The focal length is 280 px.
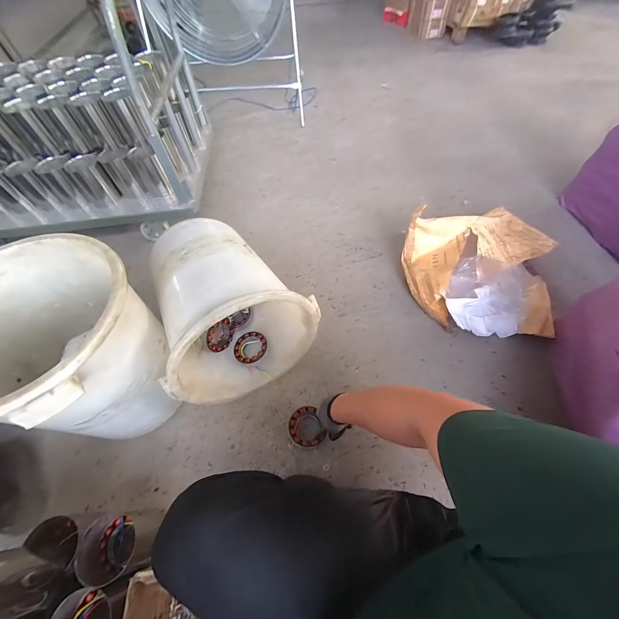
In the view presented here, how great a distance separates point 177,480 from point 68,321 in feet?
1.81

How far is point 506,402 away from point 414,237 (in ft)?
2.04

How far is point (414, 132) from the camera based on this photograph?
5.685ft

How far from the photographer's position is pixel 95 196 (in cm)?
114.9

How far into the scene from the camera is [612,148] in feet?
3.57

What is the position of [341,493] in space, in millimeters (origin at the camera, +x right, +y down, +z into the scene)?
(54, 312, 480)

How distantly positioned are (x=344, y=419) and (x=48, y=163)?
1421 mm

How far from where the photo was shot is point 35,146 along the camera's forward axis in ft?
3.57

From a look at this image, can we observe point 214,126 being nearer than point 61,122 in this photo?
No

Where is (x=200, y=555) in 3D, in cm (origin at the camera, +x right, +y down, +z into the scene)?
(-14.9, 33.6, 38.6)

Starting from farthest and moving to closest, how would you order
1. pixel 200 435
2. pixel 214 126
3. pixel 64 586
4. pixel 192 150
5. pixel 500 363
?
1. pixel 214 126
2. pixel 192 150
3. pixel 500 363
4. pixel 200 435
5. pixel 64 586

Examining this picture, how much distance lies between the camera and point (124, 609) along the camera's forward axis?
0.55m

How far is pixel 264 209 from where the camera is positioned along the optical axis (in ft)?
4.57

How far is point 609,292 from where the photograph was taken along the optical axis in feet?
2.29

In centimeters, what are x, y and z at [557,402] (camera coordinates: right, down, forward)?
(75.8, 28.5, 86.6)

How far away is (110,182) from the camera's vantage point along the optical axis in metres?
1.14

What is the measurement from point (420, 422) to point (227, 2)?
229.5 cm

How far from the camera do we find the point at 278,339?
0.96 meters

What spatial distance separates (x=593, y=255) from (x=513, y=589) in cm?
147.3

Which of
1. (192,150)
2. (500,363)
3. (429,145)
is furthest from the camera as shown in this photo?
(429,145)

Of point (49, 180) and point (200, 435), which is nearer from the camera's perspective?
point (200, 435)

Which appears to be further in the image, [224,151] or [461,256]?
[224,151]

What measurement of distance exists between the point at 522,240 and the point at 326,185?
0.95 m
